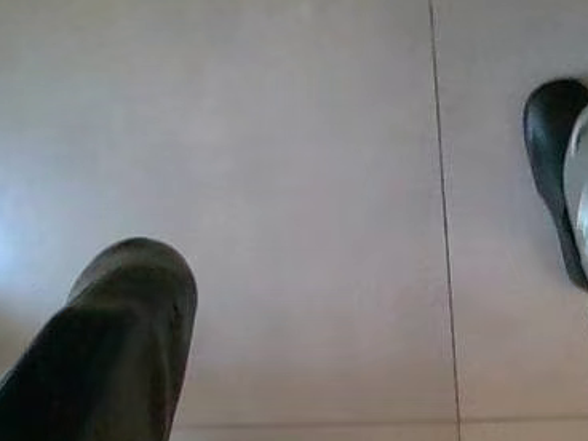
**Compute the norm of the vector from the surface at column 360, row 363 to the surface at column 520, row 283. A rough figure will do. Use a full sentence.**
The estimated distance from the surface at column 520, row 283 to the surface at column 360, row 363 is 17 cm.

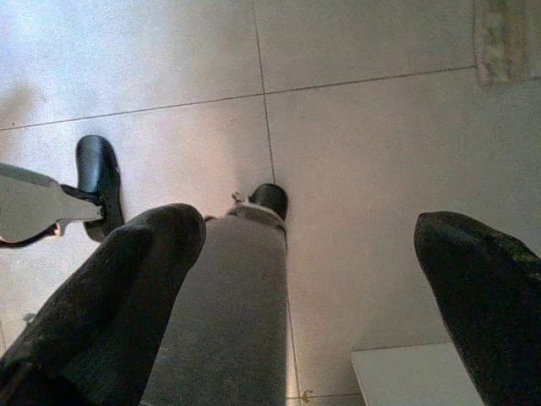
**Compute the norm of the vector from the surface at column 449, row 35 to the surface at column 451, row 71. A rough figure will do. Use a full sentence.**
The estimated distance from the surface at column 451, row 71 to the surface at column 449, row 35 is 6 cm.

